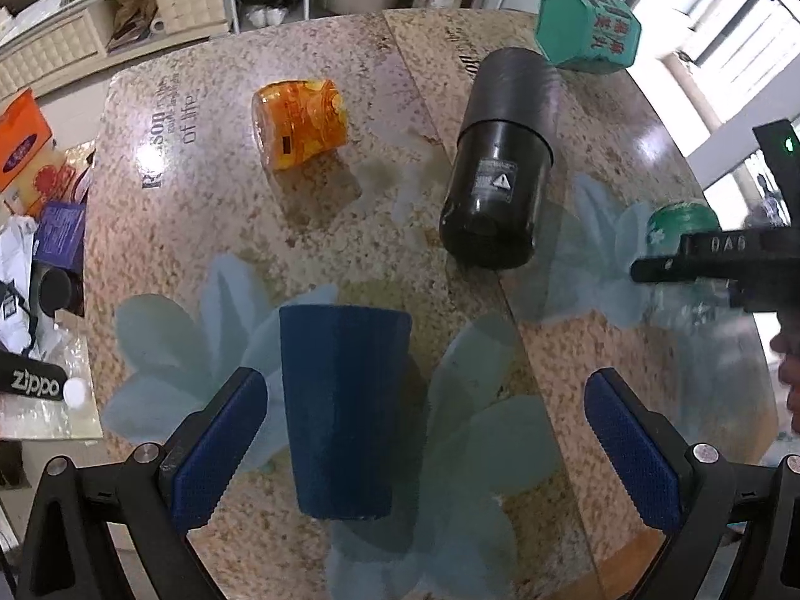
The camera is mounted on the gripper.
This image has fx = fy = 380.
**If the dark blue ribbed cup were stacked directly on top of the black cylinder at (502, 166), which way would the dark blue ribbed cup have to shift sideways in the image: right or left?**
Right.

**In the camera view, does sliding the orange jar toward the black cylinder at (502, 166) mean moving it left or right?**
Right.

